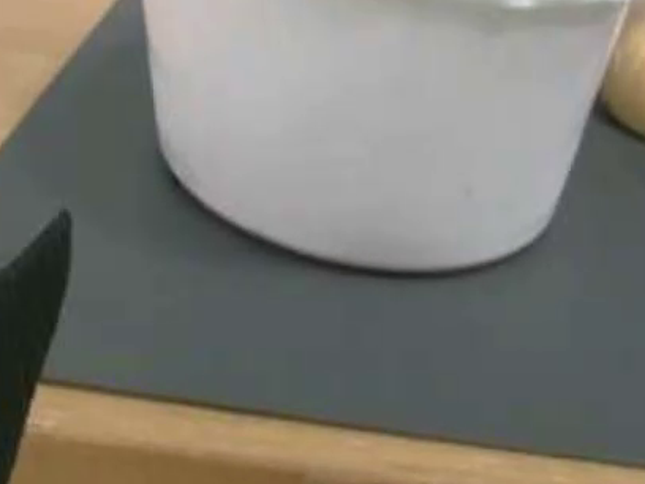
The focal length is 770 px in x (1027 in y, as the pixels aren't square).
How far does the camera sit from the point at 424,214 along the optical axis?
29.2cm

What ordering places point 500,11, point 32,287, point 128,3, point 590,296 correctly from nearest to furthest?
point 32,287, point 500,11, point 590,296, point 128,3

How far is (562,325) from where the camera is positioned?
29.7cm

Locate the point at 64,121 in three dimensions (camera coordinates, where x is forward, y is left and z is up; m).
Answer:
(0.375, 0.127, 0.045)

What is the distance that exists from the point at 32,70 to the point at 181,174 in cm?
15.3

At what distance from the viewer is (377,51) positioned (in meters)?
0.257

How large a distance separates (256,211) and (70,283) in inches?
2.86

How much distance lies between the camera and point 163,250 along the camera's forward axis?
0.303 m

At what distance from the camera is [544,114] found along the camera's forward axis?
0.290 m

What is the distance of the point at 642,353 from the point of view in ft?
0.948

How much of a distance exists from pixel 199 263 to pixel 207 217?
29 mm

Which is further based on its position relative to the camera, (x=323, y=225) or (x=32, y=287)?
(x=323, y=225)

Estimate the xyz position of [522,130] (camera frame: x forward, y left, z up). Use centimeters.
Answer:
(28.7, -7.4, 3.1)

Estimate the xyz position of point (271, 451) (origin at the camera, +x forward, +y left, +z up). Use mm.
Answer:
(240, 16, -49)

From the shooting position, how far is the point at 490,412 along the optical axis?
0.842 ft

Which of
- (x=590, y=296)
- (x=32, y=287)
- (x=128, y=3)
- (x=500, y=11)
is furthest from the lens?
(x=128, y=3)

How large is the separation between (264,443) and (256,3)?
0.357 feet

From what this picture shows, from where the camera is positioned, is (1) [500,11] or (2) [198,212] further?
(2) [198,212]

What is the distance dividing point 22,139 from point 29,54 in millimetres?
103

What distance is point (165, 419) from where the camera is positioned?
0.796 feet

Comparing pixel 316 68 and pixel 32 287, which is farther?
pixel 316 68

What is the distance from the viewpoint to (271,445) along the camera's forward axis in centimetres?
24.1

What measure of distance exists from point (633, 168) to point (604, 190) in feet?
0.118
